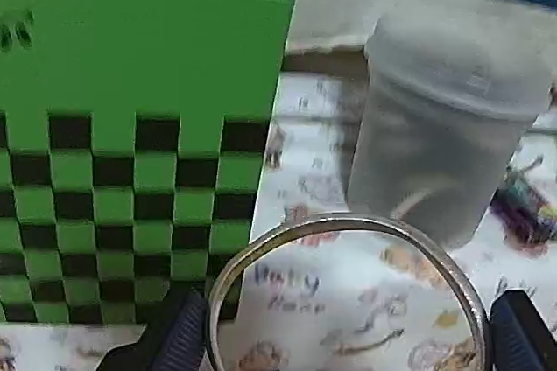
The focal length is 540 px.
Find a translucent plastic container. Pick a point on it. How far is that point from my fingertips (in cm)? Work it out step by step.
Where the fingertips would meet: pixel (341, 297), depth ≈ 13.1 cm
Translucent plastic container: pixel (455, 88), depth ≈ 23.1 cm
Forward = object depth − fingertip depth = 23.1 − 13.1 = 10.0 cm
Right of the fingertips ≈ 5.0 cm
Down from the fingertips ≈ -6.5 cm
Straight-line distance = √(forward² + right² + down²) = √(10.0² + 5.0² + (-6.5)²) = 12.9 cm
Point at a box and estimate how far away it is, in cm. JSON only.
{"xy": [3, 151], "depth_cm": 13.7}
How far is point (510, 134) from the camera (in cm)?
25.5
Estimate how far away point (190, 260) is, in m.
0.18
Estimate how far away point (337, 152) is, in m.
0.33
